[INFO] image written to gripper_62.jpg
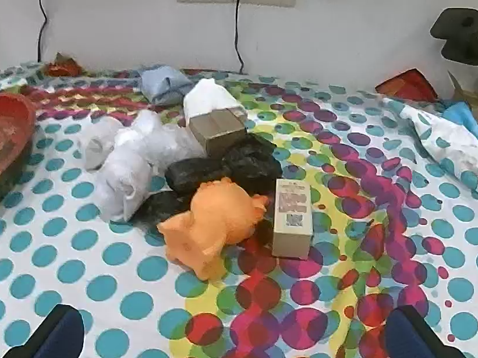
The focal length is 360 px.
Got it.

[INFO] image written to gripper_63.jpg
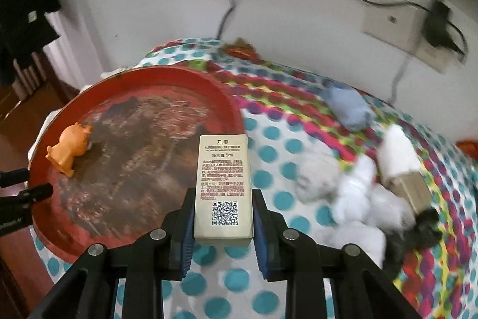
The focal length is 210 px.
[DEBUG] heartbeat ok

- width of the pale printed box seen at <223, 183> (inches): 1
